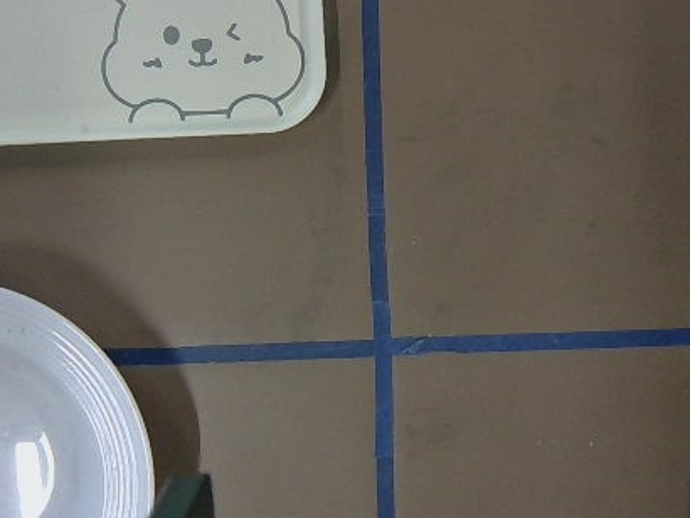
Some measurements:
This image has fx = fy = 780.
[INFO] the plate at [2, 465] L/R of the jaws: Left.
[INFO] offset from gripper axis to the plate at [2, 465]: 9.2 in to the left and 4.8 in down.
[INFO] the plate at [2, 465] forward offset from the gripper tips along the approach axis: 10.7 in.
